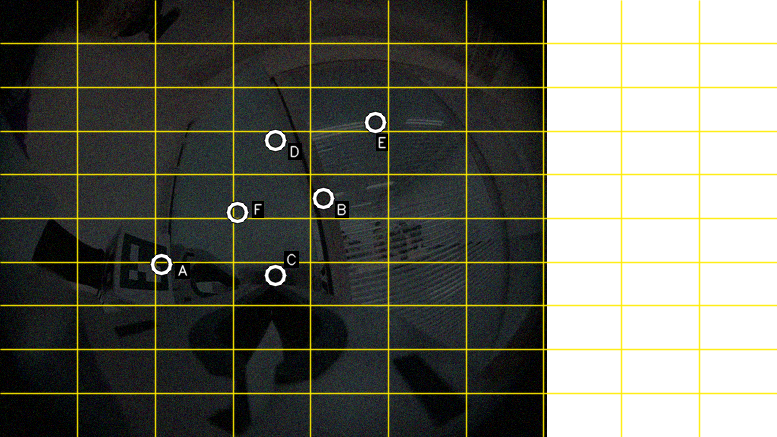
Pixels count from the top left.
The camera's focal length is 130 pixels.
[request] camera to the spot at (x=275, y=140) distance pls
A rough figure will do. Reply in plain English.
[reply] Its depth is about 56 centimeters.
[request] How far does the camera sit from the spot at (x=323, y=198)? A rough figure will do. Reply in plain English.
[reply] The spot at (x=323, y=198) sits about 42 centimeters away.
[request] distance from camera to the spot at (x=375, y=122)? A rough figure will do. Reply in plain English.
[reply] I'd say 40 centimeters.
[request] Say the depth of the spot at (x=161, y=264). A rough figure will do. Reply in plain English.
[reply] Around 11 centimeters.
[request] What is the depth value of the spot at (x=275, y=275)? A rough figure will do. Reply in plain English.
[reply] I'd say 22 centimeters.
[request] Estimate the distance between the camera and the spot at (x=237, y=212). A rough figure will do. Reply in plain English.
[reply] 55 centimeters or so.
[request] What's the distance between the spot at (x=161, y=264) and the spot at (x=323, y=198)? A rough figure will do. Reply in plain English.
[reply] Estimated: 44 centimeters.
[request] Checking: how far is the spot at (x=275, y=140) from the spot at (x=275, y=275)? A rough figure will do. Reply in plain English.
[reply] Around 58 centimeters.
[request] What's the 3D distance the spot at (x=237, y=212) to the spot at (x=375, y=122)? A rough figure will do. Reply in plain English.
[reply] Around 75 centimeters, point to point.
